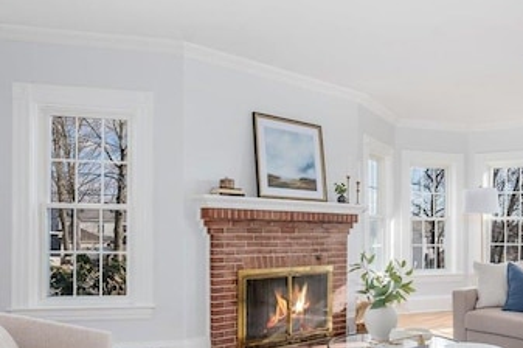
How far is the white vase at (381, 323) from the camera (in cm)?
303.1
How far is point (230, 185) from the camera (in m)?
4.125
